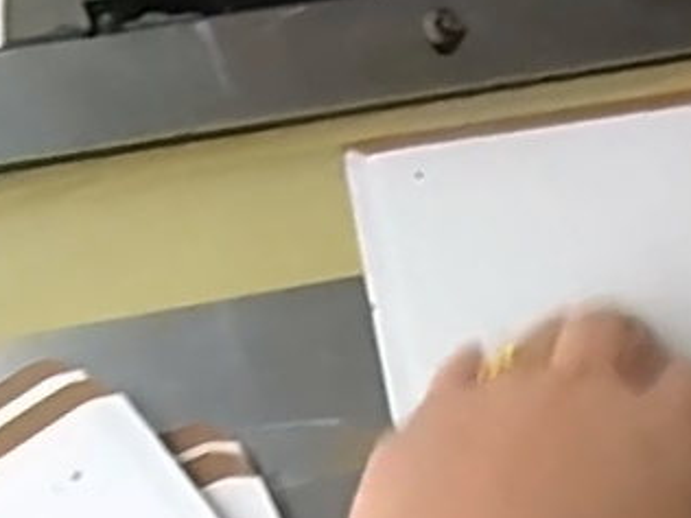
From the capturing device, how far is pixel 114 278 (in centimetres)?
38.9

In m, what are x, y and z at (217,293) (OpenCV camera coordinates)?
(-0.037, 0.011, 0.382)

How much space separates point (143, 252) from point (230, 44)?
7.2cm

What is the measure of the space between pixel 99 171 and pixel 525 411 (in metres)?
0.198

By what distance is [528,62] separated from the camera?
1.351ft

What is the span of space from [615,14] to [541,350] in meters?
0.158

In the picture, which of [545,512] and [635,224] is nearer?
[545,512]

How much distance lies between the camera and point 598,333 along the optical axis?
300mm

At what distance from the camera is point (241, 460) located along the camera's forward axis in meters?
0.347

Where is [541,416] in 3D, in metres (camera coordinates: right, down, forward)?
(0.041, 0.033, 0.257)

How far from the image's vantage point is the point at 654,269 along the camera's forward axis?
37.2 cm

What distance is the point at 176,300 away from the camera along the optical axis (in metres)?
0.383

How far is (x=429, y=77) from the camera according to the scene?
1.348 feet

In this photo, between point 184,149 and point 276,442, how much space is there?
4.24 inches

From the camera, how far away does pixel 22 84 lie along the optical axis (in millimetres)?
414

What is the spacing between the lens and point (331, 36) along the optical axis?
0.410m

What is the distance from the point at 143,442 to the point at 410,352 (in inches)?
3.10

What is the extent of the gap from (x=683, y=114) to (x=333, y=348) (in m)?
0.137

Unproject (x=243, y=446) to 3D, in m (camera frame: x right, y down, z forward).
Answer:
(-0.027, 0.052, 0.352)
